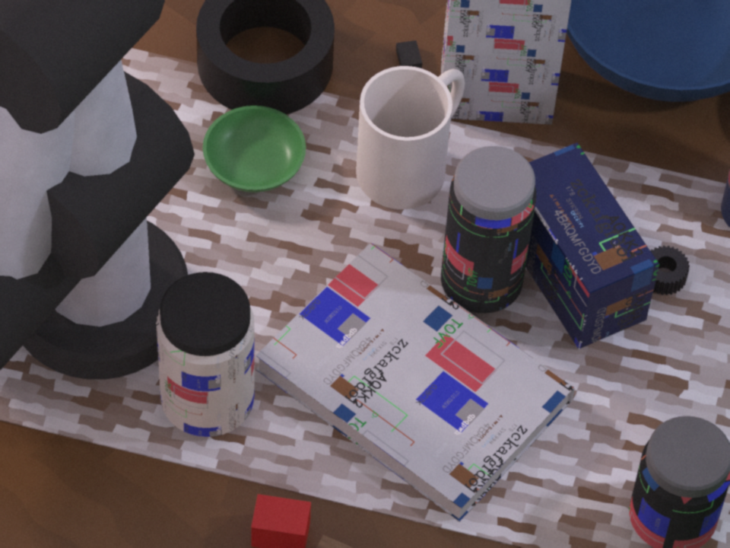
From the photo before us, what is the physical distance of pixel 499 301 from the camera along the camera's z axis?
2.14m

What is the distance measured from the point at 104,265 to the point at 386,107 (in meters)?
0.30

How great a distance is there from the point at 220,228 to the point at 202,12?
190 mm

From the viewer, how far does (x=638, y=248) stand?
2.10 metres

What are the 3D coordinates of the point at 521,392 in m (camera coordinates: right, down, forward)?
(0.120, 0.091, 2.092)

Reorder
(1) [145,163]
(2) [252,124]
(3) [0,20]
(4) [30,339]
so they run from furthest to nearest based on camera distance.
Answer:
(2) [252,124], (4) [30,339], (1) [145,163], (3) [0,20]

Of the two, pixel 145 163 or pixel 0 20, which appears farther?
pixel 145 163

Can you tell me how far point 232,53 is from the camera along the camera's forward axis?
7.310ft

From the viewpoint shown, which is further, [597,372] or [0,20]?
[597,372]

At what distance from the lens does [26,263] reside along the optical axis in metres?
1.96

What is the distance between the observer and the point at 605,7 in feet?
7.61

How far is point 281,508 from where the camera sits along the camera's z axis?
2.02 meters

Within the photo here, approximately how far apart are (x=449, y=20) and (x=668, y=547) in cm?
45.1

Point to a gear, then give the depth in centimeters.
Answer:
(674, 265), 217.4 centimeters

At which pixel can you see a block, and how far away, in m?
(408, 54), 2.284 m

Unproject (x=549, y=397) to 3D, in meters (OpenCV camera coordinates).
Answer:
(0.142, 0.095, 2.090)

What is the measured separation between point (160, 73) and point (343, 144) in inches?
6.64

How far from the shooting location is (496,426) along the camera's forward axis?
2.07m

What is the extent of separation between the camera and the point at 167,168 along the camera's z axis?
198.2 cm
